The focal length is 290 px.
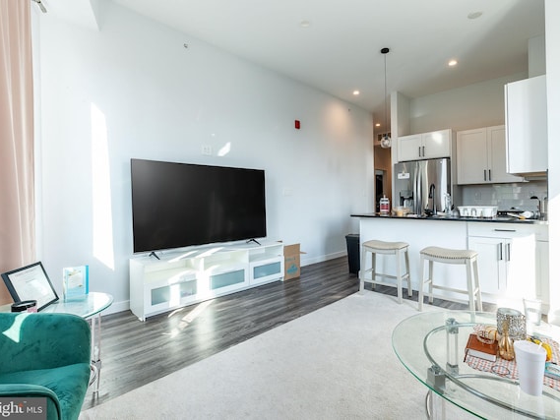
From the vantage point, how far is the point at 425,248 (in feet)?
10.3

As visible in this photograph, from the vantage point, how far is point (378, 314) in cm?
285

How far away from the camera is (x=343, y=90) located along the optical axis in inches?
218

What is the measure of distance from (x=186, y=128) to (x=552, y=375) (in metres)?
3.79

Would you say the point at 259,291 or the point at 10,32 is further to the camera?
the point at 259,291

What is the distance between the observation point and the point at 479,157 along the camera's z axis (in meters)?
4.89

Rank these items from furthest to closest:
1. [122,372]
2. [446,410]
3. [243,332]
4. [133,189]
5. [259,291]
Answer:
1. [259,291]
2. [133,189]
3. [243,332]
4. [122,372]
5. [446,410]

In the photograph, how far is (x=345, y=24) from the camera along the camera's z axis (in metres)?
3.42

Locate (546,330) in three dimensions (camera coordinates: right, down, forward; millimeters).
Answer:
(1430, 643, 1484)

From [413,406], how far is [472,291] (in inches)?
61.5

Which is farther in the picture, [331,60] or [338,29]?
[331,60]

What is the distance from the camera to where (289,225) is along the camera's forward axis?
4.88 m

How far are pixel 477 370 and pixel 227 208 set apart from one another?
10.1 ft

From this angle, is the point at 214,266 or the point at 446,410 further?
the point at 214,266

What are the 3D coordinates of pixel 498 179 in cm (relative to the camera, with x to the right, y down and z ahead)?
(368, -51, 470)

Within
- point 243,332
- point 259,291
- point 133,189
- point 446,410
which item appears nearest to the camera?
point 446,410

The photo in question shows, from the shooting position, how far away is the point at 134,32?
3245 mm

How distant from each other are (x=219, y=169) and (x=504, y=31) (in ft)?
13.4

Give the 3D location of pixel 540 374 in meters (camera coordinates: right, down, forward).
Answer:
(0.96, 0.61, 1.02)

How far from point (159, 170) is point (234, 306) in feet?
5.54

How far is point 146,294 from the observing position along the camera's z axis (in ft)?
9.38

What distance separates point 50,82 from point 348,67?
12.6 feet

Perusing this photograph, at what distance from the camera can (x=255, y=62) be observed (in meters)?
4.38
